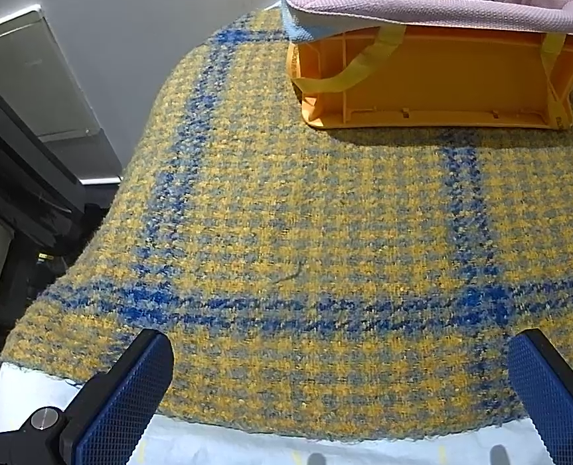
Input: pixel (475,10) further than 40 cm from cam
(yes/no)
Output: No
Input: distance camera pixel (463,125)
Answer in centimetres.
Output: 35.0
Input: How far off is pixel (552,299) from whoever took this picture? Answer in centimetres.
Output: 26.1
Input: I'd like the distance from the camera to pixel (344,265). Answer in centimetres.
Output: 29.8
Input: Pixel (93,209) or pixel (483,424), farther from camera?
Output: pixel (93,209)
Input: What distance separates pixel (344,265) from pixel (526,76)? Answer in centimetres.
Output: 24.2
